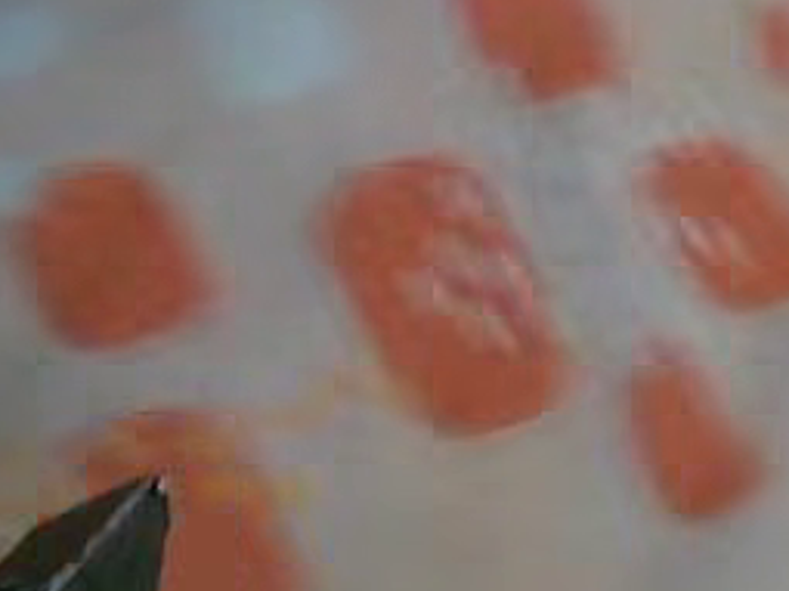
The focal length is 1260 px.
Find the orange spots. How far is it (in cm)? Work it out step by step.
Position in the image: (434, 283)
Edge pixels: (381, 164), (511, 424)
Span in the image = √((511 − 381)² + (424 − 164)²) = 291 px
Physical span ≈ 4.5 cm
Distance = focal length × physical span / span in the image = 1260 × 4.5 / 291 = 19.5 cm
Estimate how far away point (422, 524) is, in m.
0.175
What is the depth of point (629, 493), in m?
0.189
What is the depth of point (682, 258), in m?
0.213
